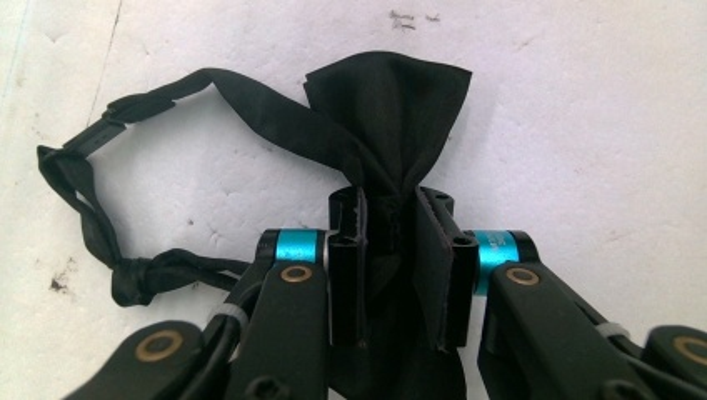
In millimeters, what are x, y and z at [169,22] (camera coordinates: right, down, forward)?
(-65, -62, 126)

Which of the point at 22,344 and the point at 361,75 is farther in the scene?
the point at 22,344

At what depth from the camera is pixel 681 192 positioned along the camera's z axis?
0.105m

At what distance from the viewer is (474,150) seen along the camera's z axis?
11.2cm

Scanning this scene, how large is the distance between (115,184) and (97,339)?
53 millimetres

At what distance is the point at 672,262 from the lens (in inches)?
4.08

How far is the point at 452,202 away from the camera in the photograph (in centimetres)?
8.7

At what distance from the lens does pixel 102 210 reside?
4.40 inches

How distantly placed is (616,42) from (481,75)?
4.1cm

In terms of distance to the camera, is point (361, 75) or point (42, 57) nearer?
point (361, 75)

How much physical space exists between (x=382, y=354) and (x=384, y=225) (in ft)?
0.100

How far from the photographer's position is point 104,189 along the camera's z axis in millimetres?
125

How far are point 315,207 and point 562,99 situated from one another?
8.3 centimetres

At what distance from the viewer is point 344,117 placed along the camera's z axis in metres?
0.089

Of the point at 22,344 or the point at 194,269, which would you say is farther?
the point at 22,344

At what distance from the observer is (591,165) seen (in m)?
0.108

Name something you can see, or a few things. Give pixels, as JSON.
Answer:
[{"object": "black bow tie", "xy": [392, 109]}]

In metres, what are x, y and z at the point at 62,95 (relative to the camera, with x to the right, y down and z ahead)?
(-0.104, -0.037, 0.129)
